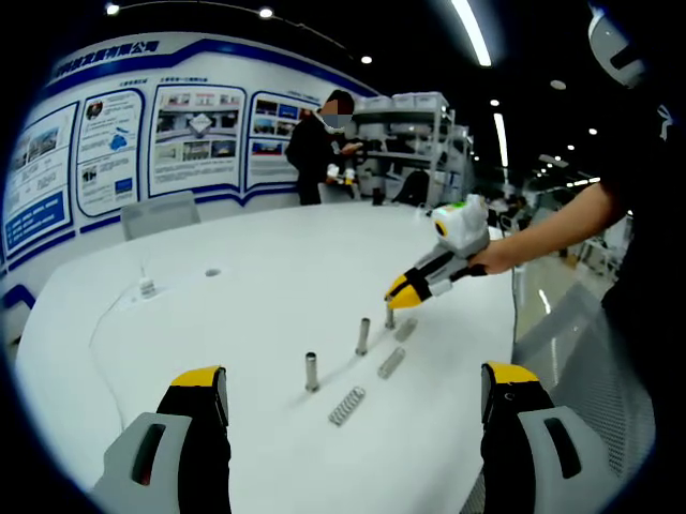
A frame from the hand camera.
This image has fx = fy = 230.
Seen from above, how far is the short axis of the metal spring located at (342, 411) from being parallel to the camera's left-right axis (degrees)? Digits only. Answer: 36
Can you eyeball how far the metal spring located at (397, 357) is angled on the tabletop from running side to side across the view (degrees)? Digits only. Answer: 49
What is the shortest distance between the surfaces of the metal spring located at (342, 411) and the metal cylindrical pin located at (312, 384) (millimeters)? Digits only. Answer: 34
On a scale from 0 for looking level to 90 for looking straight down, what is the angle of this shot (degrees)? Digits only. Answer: 22
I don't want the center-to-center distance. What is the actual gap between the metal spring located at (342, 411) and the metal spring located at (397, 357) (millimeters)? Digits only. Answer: 37
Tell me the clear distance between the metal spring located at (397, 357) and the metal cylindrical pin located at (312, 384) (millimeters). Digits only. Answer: 78
